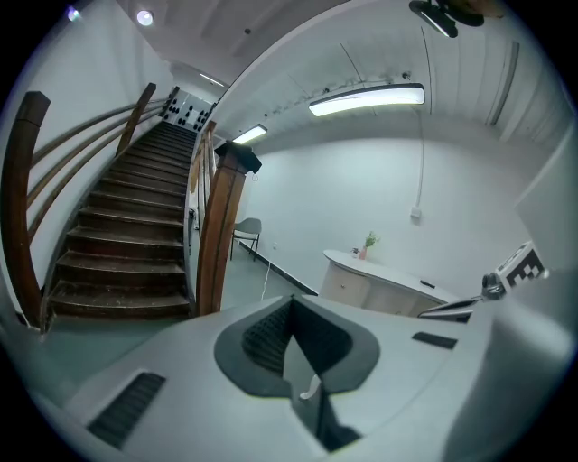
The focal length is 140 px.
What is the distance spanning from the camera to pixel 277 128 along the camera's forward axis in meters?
2.375

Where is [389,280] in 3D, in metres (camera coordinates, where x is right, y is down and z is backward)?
(0.659, 0.325, -0.752)

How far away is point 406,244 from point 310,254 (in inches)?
45.02

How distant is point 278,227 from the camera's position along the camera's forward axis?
2.290 meters

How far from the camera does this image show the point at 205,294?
77.9 centimetres

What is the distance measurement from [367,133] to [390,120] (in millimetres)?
362

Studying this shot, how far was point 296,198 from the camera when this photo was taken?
2.079 m

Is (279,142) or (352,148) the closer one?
(352,148)

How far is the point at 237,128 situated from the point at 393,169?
10.360ft

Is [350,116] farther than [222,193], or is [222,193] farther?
[350,116]

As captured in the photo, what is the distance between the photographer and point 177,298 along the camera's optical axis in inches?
32.78

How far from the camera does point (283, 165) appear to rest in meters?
2.400

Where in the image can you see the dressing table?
(379,284)

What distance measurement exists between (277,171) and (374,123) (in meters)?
1.779

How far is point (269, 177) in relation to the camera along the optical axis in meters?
2.634

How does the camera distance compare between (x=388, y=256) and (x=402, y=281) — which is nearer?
(x=402, y=281)

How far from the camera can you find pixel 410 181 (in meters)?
1.068

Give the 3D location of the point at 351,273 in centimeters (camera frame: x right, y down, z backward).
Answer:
(44.1, 30.6, -89.6)
